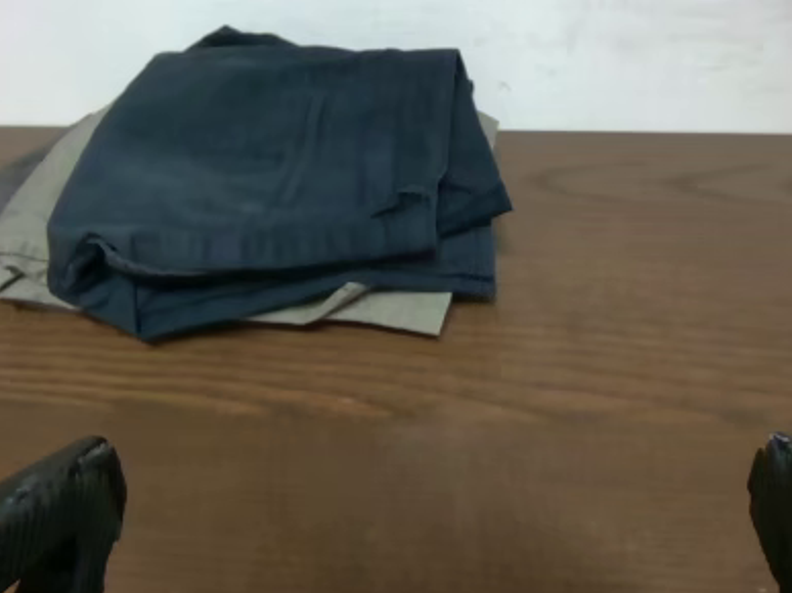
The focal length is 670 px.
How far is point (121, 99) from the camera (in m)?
0.447
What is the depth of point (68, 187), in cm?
36.3
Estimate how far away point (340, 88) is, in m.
0.471
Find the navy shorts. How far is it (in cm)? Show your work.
Location: (283, 154)
Endpoints: (60, 200), (488, 147)
Apparent size = sqrt((488 - 60)^2 + (200 - 147)^2) = 431 px
Physical size ≈ 25.2 cm
Depth = focal length * physical size / apparent size = 670 * 25.2 / 431 = 39.2 cm
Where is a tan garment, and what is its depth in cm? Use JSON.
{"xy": [25, 236], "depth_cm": 39.1}
